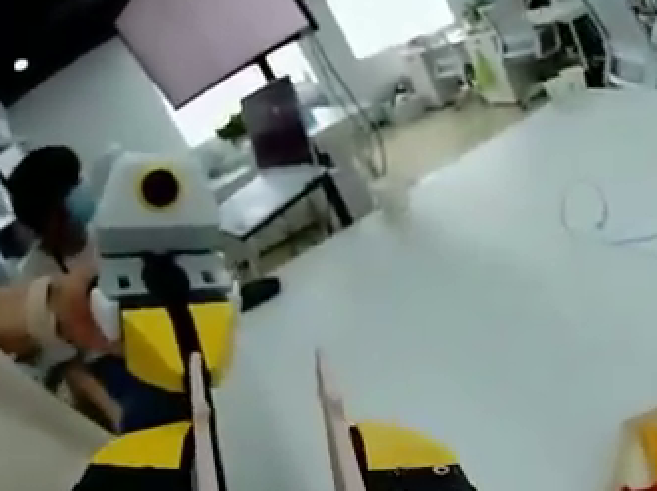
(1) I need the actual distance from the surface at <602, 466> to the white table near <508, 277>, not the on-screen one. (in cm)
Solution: 30.8cm
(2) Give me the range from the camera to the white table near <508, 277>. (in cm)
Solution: 53.5cm
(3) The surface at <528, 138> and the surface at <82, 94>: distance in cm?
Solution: 452.1cm
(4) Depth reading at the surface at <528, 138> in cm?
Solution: 90.4cm
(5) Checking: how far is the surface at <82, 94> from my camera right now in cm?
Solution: 383.7cm
